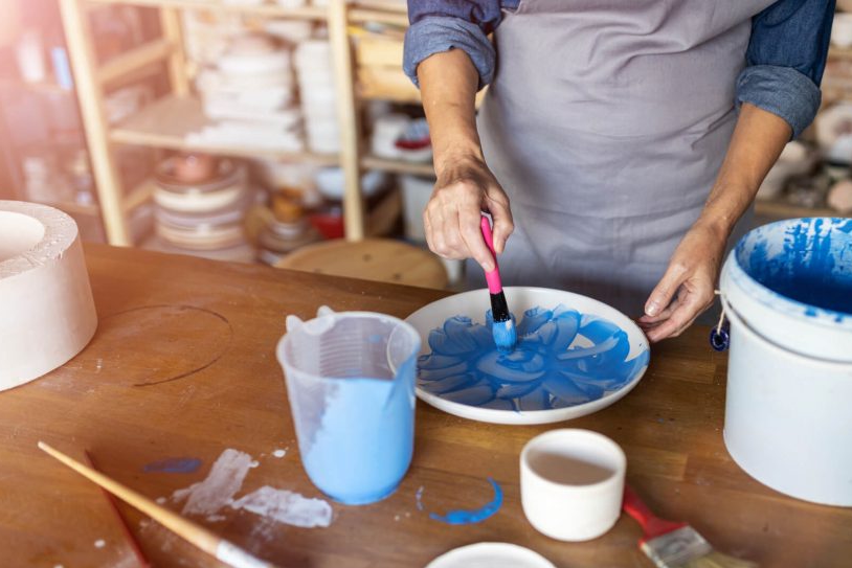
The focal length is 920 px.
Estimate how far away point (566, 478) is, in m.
0.943
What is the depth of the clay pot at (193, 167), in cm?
301.6
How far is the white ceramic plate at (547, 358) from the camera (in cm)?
121.2
